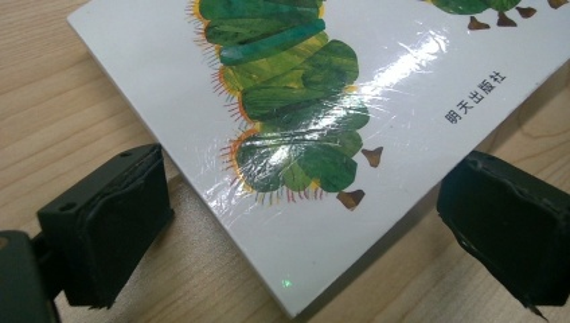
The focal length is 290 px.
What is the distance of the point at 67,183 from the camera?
0.319ft

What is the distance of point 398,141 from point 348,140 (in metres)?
0.01

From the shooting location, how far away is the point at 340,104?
0.09m

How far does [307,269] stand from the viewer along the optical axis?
7.8 cm

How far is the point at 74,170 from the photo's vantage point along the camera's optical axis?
9.9cm

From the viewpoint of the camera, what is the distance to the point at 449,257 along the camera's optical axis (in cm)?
9.9

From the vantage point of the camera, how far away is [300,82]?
9.6cm

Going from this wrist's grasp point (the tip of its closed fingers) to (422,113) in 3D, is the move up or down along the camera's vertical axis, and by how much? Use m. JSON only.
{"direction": "up", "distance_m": 0.022}

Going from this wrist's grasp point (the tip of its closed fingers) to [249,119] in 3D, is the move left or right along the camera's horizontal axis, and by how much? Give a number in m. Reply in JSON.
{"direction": "left", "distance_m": 0.021}

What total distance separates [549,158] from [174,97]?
0.15 m

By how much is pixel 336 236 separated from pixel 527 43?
0.289 ft

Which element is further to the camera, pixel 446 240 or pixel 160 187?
pixel 446 240

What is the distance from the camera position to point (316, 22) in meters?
0.10

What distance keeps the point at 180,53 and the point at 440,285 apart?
0.12m

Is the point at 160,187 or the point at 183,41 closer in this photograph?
the point at 160,187

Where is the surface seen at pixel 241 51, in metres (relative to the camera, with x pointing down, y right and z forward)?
(-0.038, -0.015, 0.100)

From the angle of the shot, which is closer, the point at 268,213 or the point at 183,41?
the point at 268,213

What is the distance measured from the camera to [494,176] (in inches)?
2.76

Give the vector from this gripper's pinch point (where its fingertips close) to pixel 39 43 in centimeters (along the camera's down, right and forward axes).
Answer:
(-5.6, -11.1, 0.7)

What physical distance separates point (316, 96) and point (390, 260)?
0.06 metres

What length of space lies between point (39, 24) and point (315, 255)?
0.486 ft

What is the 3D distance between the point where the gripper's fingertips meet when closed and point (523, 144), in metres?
0.09

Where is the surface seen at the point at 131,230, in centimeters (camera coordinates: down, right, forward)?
(1.6, -3.6, 6.8)

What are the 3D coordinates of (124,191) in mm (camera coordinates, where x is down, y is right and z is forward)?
(7, -37, 66)

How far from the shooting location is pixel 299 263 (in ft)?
0.26
